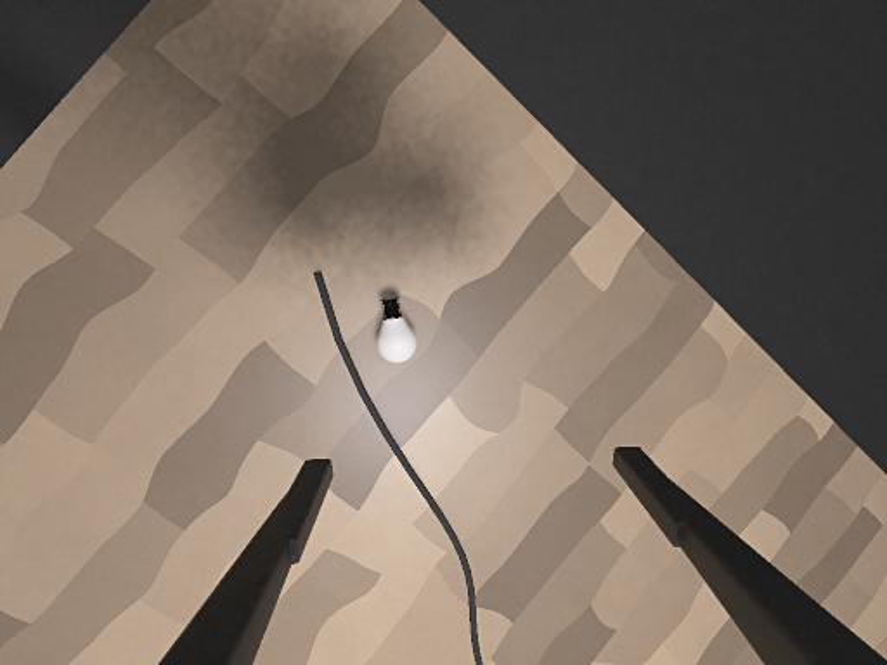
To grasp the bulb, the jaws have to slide left.
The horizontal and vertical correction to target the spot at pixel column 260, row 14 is 14.5 cm left and 22.9 cm up.
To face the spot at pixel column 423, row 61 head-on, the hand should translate 1.9 cm left and 20.3 cm up.
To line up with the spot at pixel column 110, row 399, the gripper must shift left.
